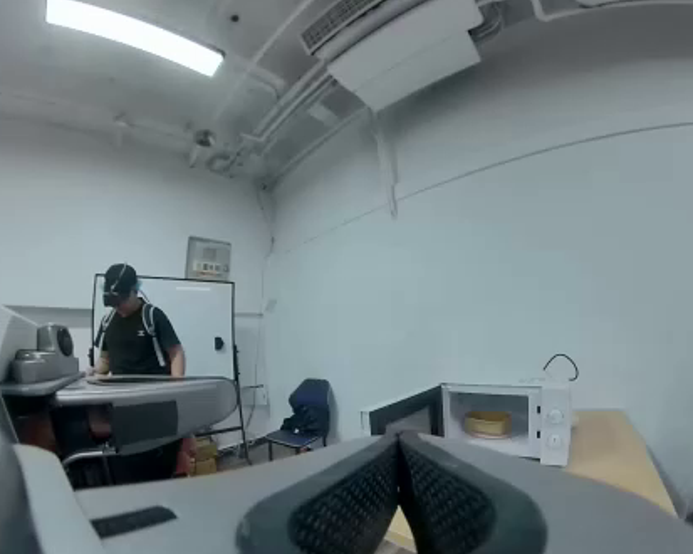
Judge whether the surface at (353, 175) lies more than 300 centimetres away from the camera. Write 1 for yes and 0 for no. 0
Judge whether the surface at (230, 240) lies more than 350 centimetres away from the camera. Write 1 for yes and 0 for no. 0
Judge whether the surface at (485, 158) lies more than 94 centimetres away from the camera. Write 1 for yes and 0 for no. 1
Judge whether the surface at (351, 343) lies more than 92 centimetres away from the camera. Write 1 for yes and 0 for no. 1
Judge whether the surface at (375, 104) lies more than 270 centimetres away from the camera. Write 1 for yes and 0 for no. 0
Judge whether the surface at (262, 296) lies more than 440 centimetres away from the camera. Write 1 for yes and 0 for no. 0
